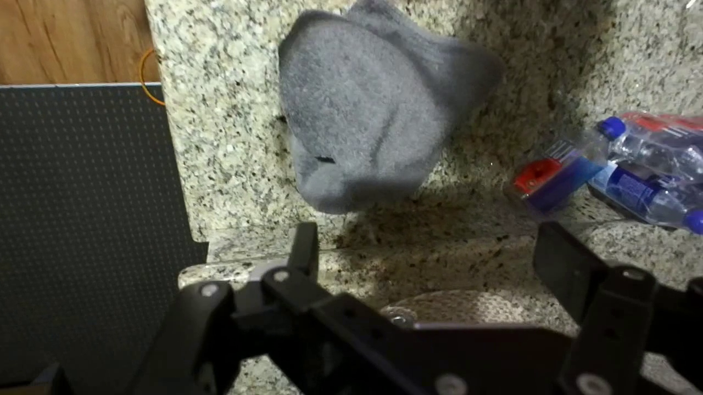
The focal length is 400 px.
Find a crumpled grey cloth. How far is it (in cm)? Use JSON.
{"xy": [367, 110], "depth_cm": 37.6}
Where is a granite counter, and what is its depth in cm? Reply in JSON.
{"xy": [230, 136], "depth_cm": 50.1}
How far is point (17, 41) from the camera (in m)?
1.136
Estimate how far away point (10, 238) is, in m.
1.411
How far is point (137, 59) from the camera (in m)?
1.220
